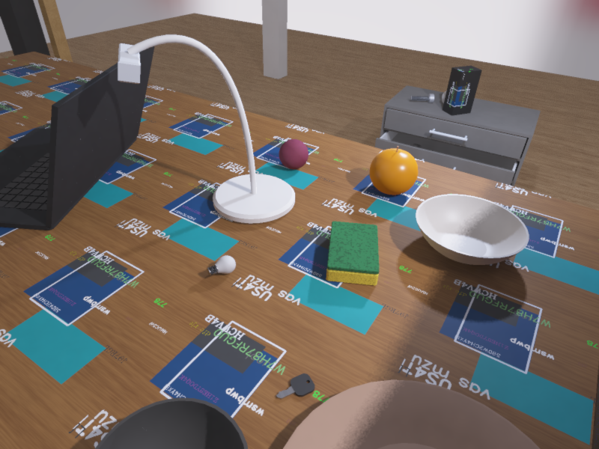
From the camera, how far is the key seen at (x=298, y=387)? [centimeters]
Around 44.6 centimeters.
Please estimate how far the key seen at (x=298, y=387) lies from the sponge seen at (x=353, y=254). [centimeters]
Around 20.5 centimeters.
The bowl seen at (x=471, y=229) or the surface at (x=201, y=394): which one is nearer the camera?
The surface at (x=201, y=394).
